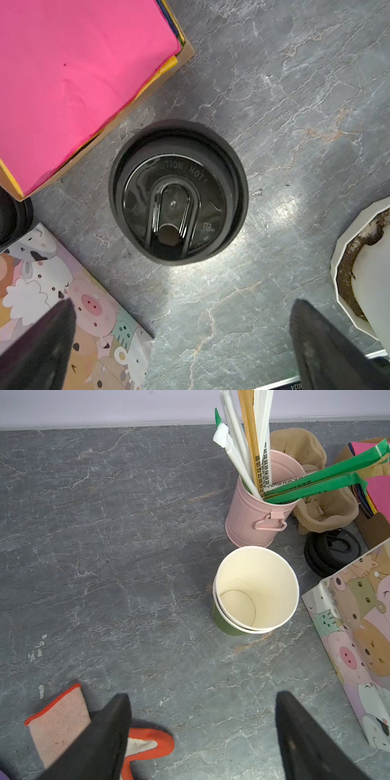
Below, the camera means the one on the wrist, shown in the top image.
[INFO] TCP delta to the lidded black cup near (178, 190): 2 mm to the left, 15 mm up, 63 mm forward
